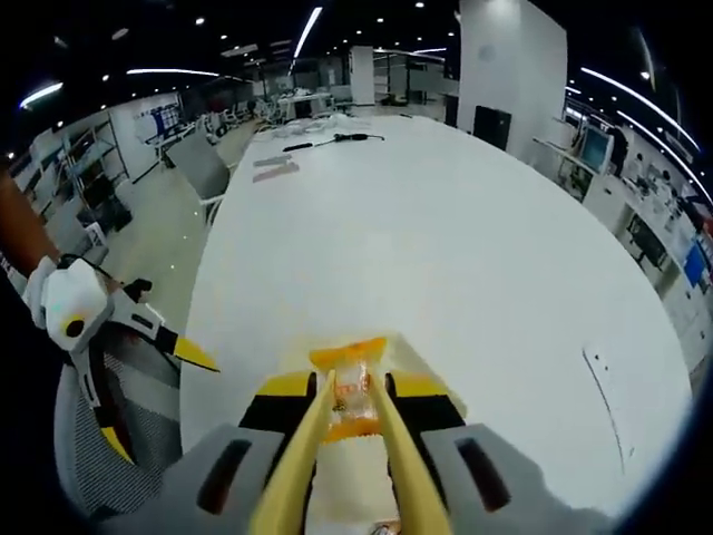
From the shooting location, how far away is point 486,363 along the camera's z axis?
0.239 metres

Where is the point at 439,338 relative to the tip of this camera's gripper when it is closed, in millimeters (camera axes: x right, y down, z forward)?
(98, 30, 144)

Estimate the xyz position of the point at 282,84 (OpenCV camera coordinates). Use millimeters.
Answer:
(-1804, -4829, 4467)

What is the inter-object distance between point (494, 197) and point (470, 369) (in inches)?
18.80

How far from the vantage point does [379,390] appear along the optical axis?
9.2cm

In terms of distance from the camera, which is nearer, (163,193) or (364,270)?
(364,270)

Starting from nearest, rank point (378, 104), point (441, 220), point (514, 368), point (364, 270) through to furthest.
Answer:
point (514, 368) → point (364, 270) → point (441, 220) → point (378, 104)

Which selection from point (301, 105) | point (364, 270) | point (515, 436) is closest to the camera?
point (515, 436)

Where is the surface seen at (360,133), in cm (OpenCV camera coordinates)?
(3.9, -64.0, 96.2)

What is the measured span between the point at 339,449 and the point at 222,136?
7.091m

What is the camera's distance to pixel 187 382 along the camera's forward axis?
0.758 feet

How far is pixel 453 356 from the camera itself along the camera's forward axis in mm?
253

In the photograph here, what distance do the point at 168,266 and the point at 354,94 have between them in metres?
5.614

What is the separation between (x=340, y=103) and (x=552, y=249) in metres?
6.155

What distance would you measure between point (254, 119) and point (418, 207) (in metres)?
6.715

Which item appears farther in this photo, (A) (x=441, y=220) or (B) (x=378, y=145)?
(B) (x=378, y=145)

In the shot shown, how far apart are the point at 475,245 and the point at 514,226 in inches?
5.95

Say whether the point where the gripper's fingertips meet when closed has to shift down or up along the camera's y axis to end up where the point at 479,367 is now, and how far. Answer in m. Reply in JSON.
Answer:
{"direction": "down", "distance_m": 0.062}

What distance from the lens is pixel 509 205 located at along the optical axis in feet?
1.614

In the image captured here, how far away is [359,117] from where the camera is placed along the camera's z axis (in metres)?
1.301

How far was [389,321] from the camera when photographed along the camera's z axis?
29.4cm

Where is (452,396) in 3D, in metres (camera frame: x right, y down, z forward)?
(0.098, 0.123, 0.190)

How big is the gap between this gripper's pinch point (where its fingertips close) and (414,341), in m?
0.161

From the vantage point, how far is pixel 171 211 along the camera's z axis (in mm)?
2477

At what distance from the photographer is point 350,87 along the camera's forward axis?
455.0 cm

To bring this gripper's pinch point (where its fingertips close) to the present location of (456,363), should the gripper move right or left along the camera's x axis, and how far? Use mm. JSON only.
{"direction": "right", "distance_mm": 113}

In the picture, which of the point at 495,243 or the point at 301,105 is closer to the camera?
the point at 495,243
